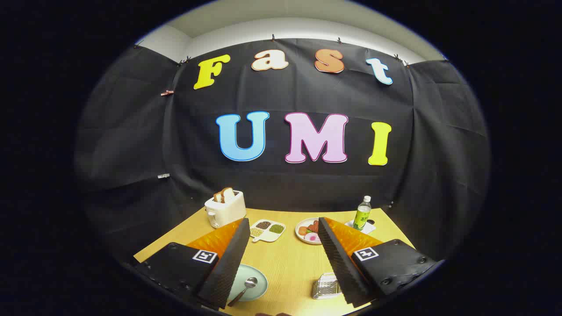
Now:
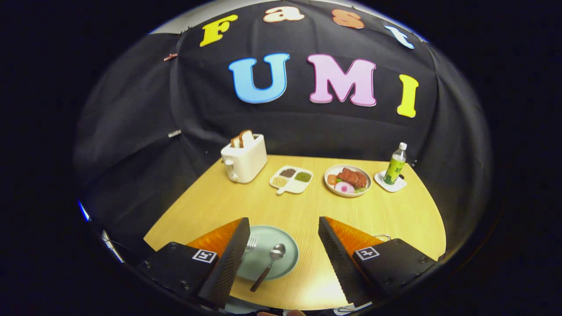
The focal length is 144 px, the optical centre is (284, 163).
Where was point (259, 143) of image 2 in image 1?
[239, 199]
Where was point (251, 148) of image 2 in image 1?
[231, 202]
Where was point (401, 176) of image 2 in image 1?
[370, 221]
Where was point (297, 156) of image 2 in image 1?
[272, 211]
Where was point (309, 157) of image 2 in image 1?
[283, 212]
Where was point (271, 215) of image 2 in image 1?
[246, 260]
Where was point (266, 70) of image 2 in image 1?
[248, 128]
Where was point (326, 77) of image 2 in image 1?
[300, 138]
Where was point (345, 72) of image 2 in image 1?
[318, 130]
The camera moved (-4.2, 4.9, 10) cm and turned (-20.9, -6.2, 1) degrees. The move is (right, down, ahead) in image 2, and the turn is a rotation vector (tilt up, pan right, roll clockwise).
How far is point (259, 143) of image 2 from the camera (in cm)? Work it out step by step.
In image 1: (239, 199)
Lens distortion: too large to triangulate
Estimated depth: about 65.1 cm
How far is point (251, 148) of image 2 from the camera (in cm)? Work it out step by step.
In image 1: (231, 202)
Lens distortion: too large to triangulate
Estimated depth: about 58.8 cm
